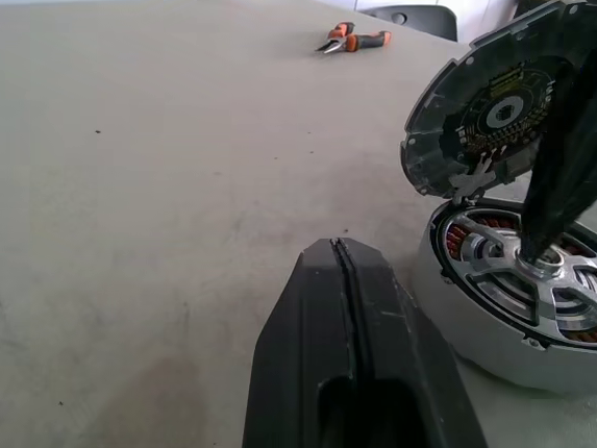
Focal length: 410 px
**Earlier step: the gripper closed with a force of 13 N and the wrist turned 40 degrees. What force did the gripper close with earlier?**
13 N

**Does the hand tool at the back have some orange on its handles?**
Yes, its handles are orange and black.

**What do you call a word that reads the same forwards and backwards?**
It is called a palindrome.

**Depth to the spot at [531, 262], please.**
15.0 centimeters

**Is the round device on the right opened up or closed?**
It is open, with its inside showing.

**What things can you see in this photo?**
Pliers, an opened motor, a black gripper, a tabletop

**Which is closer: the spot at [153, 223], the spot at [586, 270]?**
The spot at [586, 270]

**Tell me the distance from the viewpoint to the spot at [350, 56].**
47.8 centimeters

